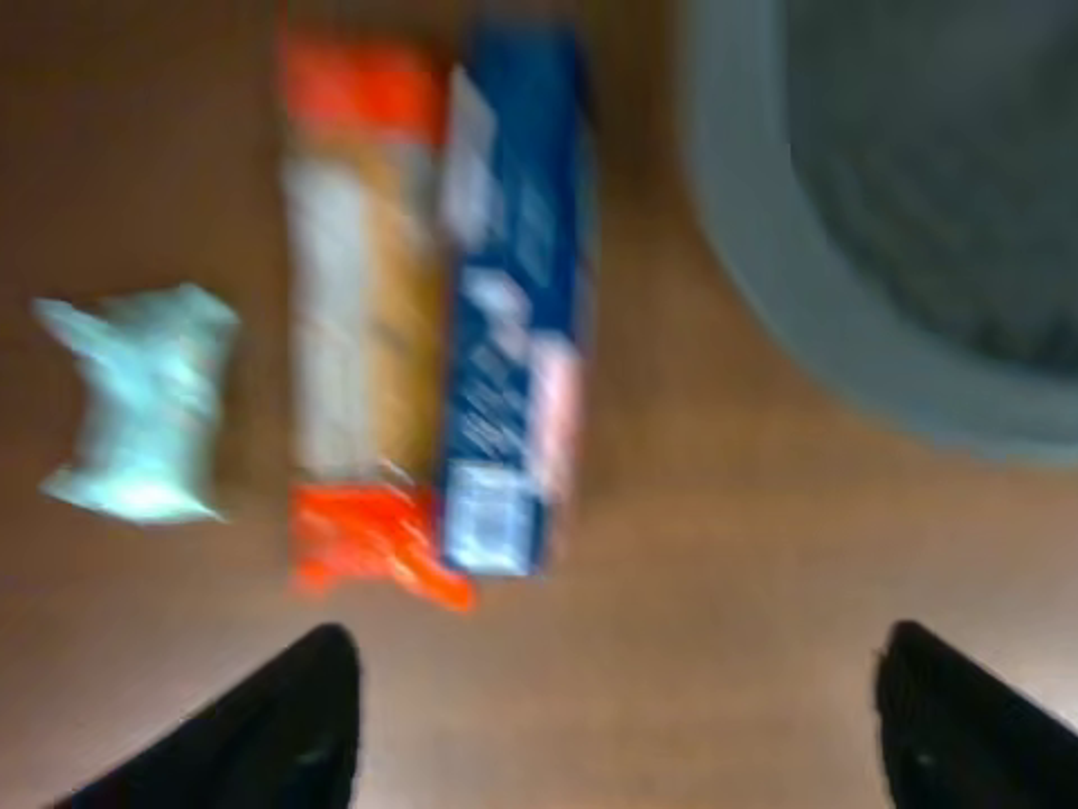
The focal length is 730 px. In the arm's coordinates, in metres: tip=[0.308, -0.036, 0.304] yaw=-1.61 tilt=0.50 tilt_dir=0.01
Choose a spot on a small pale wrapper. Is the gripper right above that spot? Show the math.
Small pale wrapper: pixel (138, 405)
Going straight down, the gripper lands at: (662, 491)
Error right in the image ≈ -0.278 m
Error up in the image ≈ 0.044 m
Image right, in the arm's axes = (cos(yaw), sin(yaw)) = (cos(-1.61), sin(-1.61)) = (-0.039, -0.999)
Image up, in the arm's axes = (-sin(yaw), cos(yaw)) = (0.999, -0.039)
Move = error right × image right + error up × image up = -0.278 × (-0.039, -0.999) + 0.044 × (0.999, -0.039) = (0.055, 0.276) m
Goal = tip + move = (0.308, -0.036) + (0.055, 0.276) = (0.363, 0.240) m
Distance to move = √(0.055² + 0.276²) = 0.281 m
Lined up (within 0.02 m)? 0.281 ≥ 0.02, so no
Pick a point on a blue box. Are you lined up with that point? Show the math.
Blue box: pixel (517, 317)
Going straight down, the gripper lands at: (662, 491)
Error right in the image ≈ -0.067 m
Error up in the image ≈ 0.085 m
Image right, in the arm's axes = (cos(yaw), sin(yaw)) = (cos(-1.61), sin(-1.61)) = (-0.039, -0.999)
Image up, in the arm's axes = (-sin(yaw), cos(yaw)) = (0.999, -0.039)
Move = error right × image right + error up × image up = -0.067 × (-0.039, -0.999) + 0.085 × (0.999, -0.039) = (0.088, 0.064) m
Goal = tip + move = (0.308, -0.036) + (0.088, 0.064) = (0.396, 0.028) m
Distance to move = √(0.088² + 0.064²) = 0.109 m
Lined up (within 0.02 m)? 0.109 ≥ 0.02, so no
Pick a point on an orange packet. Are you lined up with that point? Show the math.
Orange packet: pixel (367, 317)
Going straight down, the gripper lands at: (662, 491)
Error right in the image ≈ -0.155 m
Error up in the image ≈ 0.091 m
Image right, in the arm's axes = (cos(yaw), sin(yaw)) = (cos(-1.61), sin(-1.61)) = (-0.039, -0.999)
Image up, in the arm's axes = (-sin(yaw), cos(yaw)) = (0.999, -0.039)
Move = error right × image right + error up × image up = -0.155 × (-0.039, -0.999) + 0.091 × (0.999, -0.039) = (0.097, 0.151) m
Goal = tip + move = (0.308, -0.036) + (0.097, 0.151) = (0.405, 0.115) m
Distance to move = √(0.097² + 0.151²) = 0.179 m
Lined up (within 0.02 m)? 0.179 ≥ 0.02, so no
